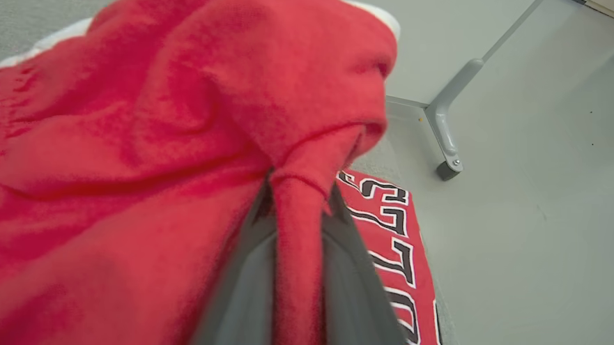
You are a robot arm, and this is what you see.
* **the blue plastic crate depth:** No blue plastic crate in view
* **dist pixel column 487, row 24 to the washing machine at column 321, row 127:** No washing machine in view
* **z offset the caster leg at column 446, row 140 from pixel column 423, row 20:** 0.20 m
